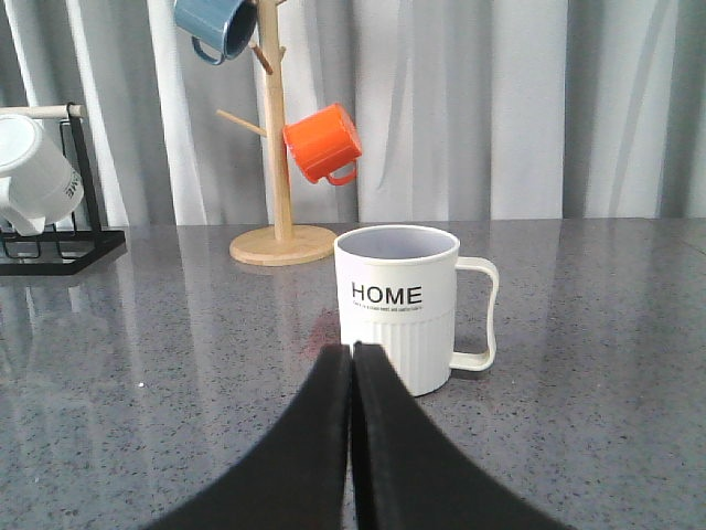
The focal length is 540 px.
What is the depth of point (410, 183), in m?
0.744
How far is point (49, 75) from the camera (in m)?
0.775
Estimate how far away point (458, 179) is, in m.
0.752
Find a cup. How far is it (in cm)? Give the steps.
Pixel: (40, 184)
Opposite edges: (41, 128), (41, 231)
Apparent size = 231 - 128 = 103 px
Actual size ≈ 11.3 cm
Distance from the camera = focal length × actual size / apparent size = 540 × 11.3 / 103 = 59.2 cm
